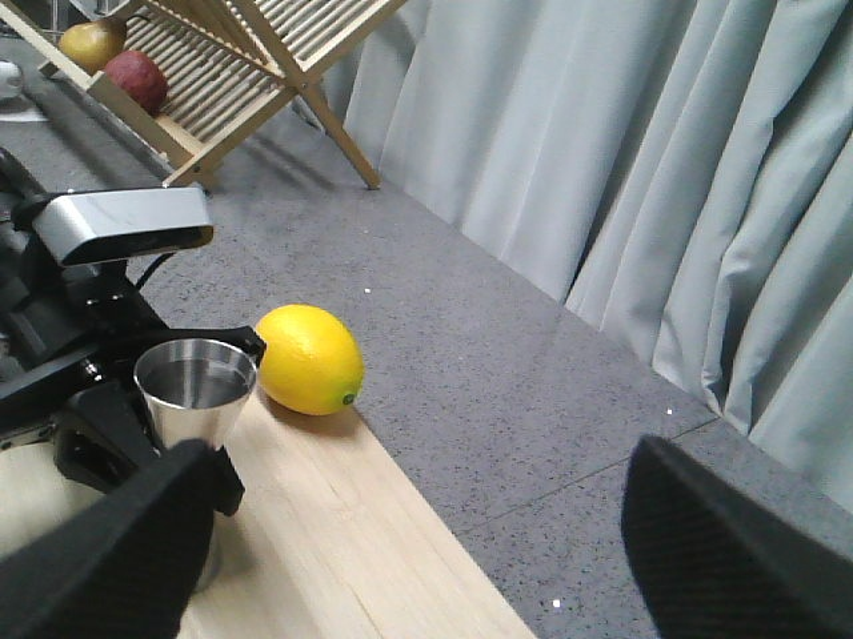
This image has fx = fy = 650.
lateral correction for the lemon	left
forward TCP travel left to the cup near (196, 382) (inches)	5.2
the cup near (196, 382) offset left or right of the jaws (inches)	left by 3.6
